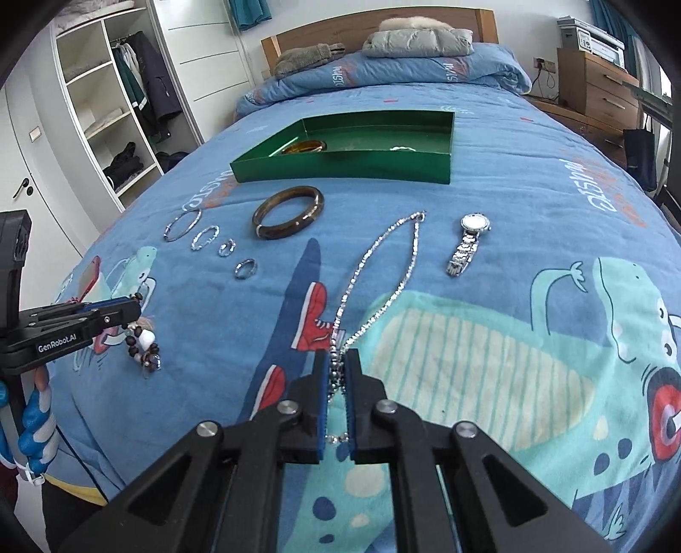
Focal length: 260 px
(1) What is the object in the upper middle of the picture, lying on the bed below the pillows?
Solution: An open green box
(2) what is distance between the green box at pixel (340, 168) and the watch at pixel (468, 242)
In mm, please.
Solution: 170 millimeters
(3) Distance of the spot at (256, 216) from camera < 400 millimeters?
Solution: yes
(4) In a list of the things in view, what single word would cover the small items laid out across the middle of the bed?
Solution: Jewellery
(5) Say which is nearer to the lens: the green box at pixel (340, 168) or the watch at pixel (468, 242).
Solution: the watch
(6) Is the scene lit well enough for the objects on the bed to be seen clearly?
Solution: Yes, the scene is well lit and the objects on the bed are clearly visible.
